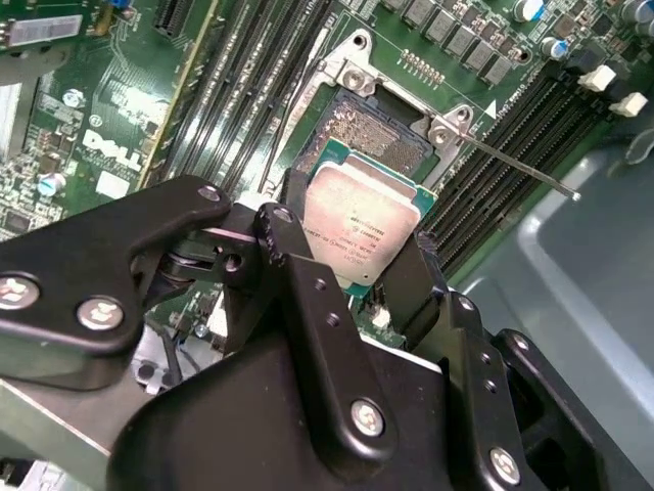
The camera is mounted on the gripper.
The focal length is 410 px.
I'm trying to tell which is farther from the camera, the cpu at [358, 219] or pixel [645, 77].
pixel [645, 77]

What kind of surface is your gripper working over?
A green computer motherboard

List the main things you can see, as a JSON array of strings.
["black gripper", "CPU", "CPU socket", "motherboard", "memory slots", "metal retention lever", "capacitors"]

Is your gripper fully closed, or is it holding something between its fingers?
Holding something, not fully closed

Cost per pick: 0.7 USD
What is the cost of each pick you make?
Each pick costs 0.7 USD.

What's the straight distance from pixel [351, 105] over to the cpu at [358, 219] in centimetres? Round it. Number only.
6

